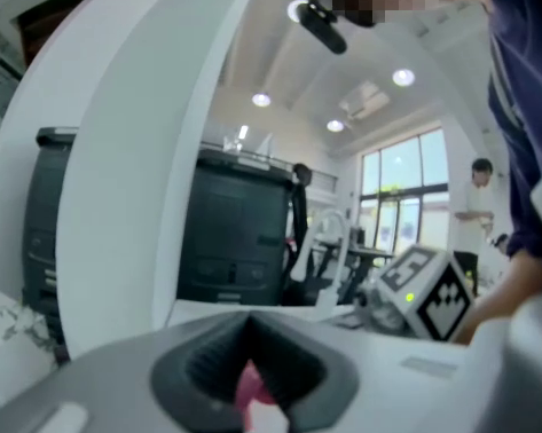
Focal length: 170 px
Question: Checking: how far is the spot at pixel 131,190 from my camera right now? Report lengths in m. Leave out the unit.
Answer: 0.22

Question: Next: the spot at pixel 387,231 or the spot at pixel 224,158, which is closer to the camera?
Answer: spot at pixel 224,158

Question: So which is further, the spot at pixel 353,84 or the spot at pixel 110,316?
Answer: spot at pixel 353,84

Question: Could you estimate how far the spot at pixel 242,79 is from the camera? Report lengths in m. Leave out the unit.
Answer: 5.36

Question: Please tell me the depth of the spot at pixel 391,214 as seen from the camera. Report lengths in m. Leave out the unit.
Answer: 5.07

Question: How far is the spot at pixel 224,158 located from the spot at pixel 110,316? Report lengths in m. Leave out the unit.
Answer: 0.59

